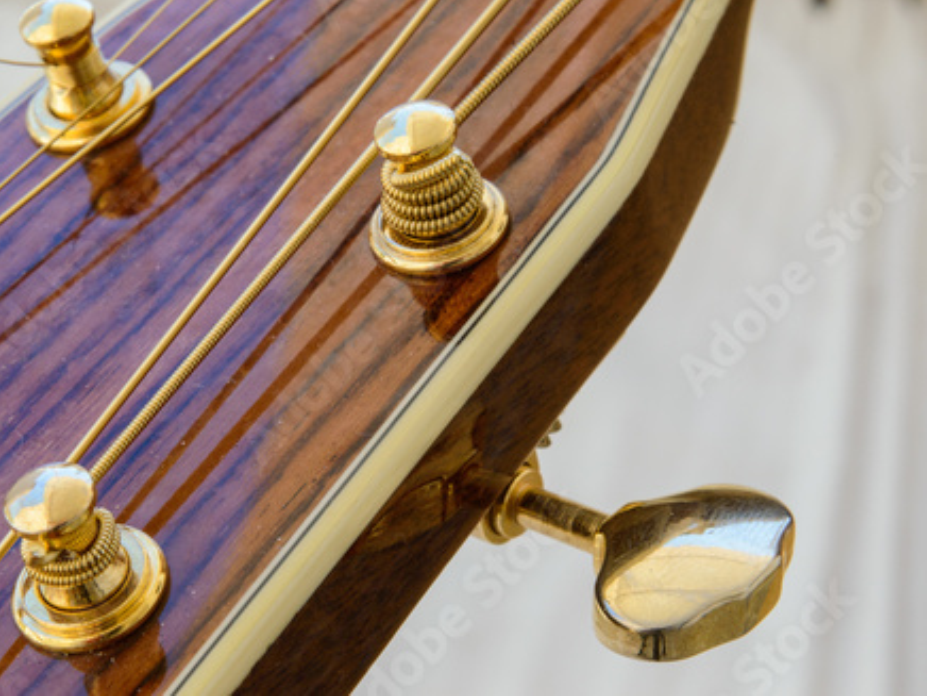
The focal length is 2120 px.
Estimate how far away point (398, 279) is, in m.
0.180
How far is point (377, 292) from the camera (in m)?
0.180
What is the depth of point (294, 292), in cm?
18.2
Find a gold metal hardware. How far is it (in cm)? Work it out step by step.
Pixel: (664, 560)
Edge pixels: (481, 522), (781, 586)
Span in the image = √((781 − 481)² + (586 − 522)²) = 307 px
Physical span ≈ 2.5 cm
Depth = focal length × physical span ÷ span in the image = 2120 × 2.5 ÷ 307 = 17.3 cm
